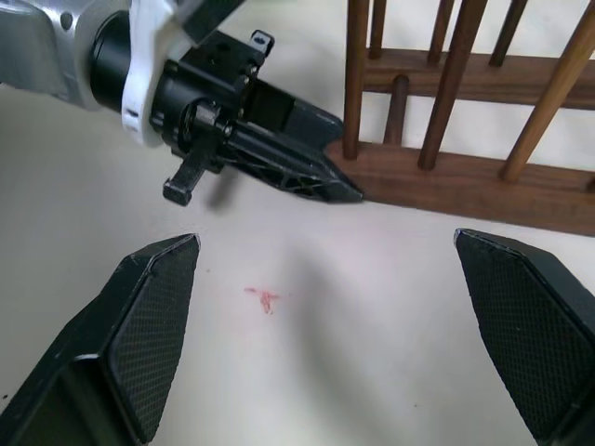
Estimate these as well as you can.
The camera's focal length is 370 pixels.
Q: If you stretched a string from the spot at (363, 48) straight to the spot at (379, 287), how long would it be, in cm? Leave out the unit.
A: 10.0
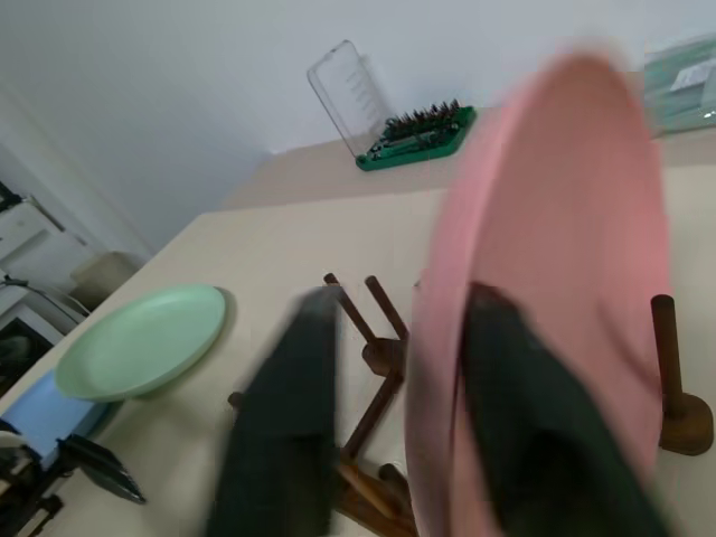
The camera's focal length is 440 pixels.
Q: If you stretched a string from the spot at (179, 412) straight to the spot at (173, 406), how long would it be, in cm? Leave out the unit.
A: 1.4
